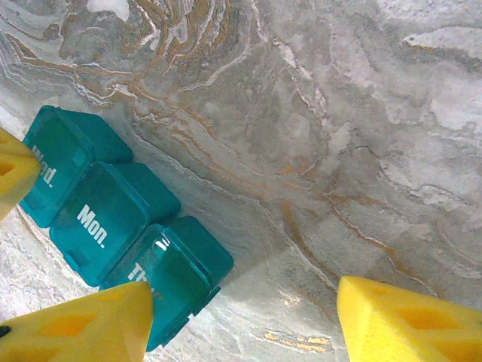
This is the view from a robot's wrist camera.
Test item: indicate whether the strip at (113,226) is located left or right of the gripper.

Left

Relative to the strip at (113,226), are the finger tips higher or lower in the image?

Lower

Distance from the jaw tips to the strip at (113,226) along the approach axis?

1.2 centimetres

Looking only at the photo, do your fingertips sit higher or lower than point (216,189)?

Lower

